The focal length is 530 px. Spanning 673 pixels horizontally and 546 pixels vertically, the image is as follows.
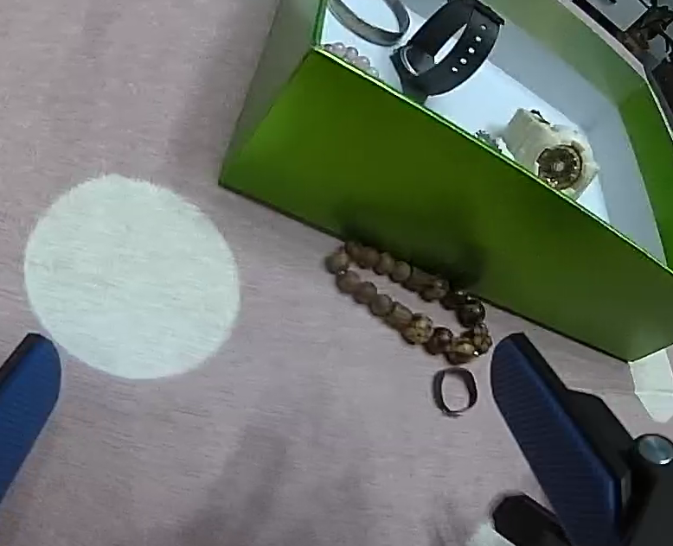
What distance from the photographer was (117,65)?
7.37 inches

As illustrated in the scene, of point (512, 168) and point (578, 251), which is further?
point (578, 251)

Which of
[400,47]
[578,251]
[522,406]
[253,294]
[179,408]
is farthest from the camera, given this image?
[400,47]

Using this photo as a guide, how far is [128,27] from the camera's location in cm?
19.8

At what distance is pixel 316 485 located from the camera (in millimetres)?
167

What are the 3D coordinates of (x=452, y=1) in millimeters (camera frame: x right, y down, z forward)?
(65, -140, 249)

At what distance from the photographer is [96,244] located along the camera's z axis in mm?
158

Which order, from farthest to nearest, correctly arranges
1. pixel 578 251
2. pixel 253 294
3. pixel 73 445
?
pixel 578 251 > pixel 253 294 > pixel 73 445

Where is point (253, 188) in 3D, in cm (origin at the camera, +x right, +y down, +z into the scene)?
(-3.1, -3.1, 19.2)

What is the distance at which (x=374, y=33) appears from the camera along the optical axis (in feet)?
0.911

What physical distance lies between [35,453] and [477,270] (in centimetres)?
18.0

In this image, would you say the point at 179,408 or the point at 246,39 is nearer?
the point at 179,408

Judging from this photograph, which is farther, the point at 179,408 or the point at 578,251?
the point at 578,251

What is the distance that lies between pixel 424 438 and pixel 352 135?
0.383ft

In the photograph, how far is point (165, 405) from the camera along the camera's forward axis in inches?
5.97

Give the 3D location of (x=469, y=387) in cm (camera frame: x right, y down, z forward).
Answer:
(5.7, 5.0, 22.0)

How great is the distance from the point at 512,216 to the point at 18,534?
190mm

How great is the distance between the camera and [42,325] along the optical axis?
0.457 feet

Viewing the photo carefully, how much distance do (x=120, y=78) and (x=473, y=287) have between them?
17.4 cm

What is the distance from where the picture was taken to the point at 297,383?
17.9cm

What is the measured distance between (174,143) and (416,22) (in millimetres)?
212

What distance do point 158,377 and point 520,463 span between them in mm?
160

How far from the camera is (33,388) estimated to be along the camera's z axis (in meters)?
0.097
